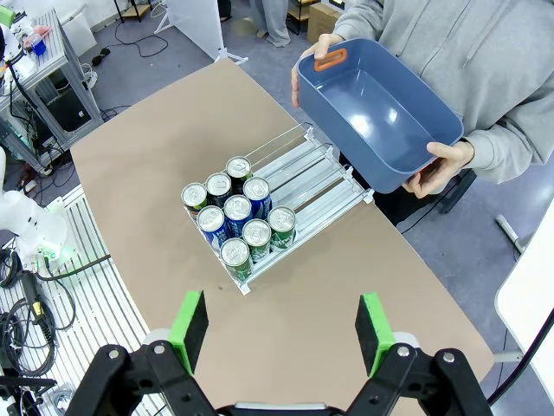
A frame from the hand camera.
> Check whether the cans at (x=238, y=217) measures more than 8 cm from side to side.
Nope
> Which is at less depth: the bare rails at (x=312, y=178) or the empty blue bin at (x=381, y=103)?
The empty blue bin
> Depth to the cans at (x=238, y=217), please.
Approx. 56.5 cm
